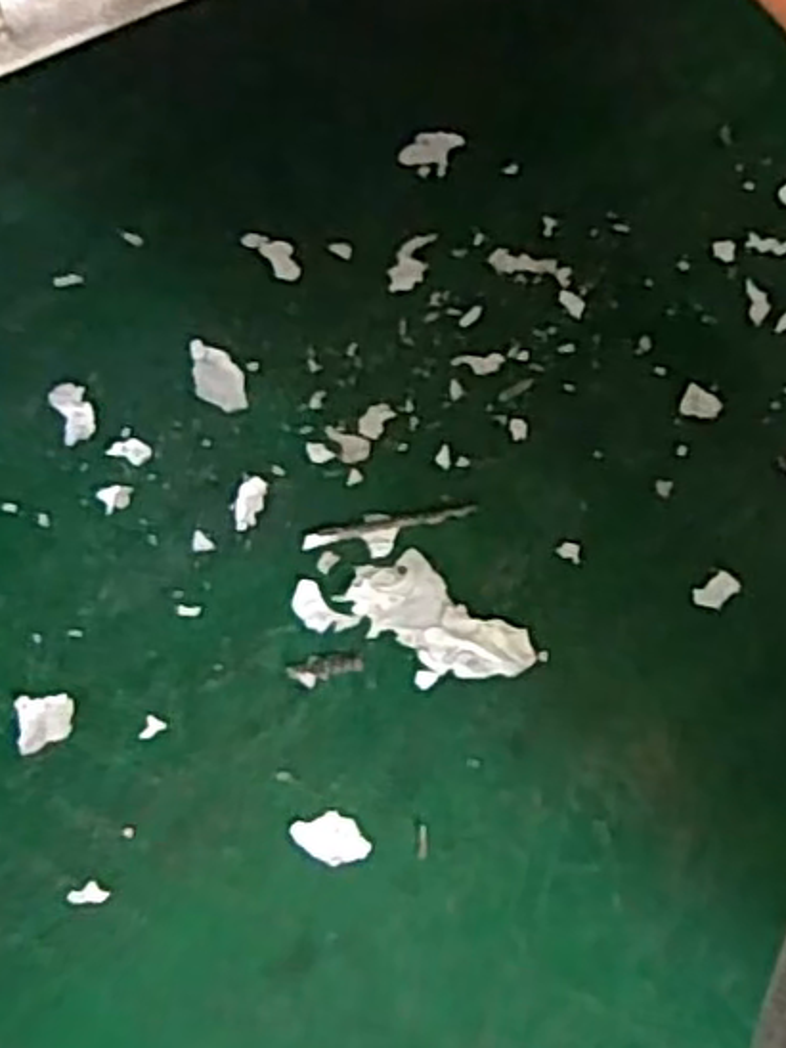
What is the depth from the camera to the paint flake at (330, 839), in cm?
58.7
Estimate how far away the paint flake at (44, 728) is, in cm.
62.2
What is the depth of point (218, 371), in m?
0.723
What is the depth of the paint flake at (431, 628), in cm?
63.9
